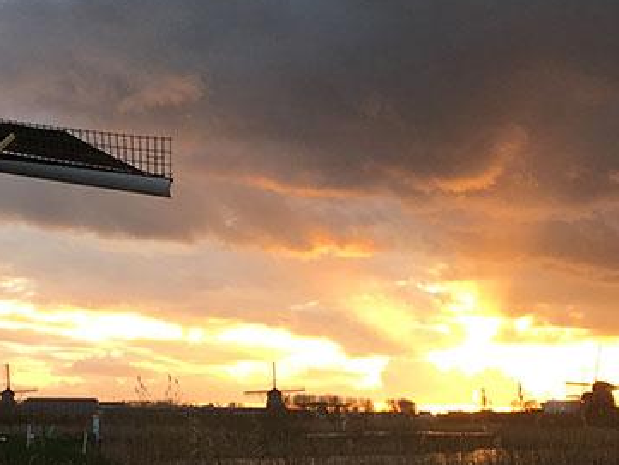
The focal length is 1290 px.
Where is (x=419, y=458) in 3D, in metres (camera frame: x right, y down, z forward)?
(2.04, 4.19, 24.10)

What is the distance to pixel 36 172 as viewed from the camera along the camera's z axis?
106 ft

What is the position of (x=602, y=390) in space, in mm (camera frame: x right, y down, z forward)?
(14604, 7844, 64538)

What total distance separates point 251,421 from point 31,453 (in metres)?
27.7

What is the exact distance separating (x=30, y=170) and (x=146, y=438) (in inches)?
284

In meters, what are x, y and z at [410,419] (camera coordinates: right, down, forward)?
(5.78, 10.65, 74.22)

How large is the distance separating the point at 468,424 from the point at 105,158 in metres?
36.5

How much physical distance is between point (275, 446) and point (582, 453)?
11.0 meters

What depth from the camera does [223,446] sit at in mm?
22922

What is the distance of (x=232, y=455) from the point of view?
23.1m

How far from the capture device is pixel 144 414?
7154 centimetres

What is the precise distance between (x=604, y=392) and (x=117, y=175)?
38.6 metres

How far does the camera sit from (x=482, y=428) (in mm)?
55534

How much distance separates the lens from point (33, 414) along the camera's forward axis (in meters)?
65.8

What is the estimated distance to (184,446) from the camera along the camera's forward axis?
27.1 metres

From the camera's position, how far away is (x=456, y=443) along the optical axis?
119ft

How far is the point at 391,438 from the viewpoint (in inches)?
1562

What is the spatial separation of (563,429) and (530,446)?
40.1 ft
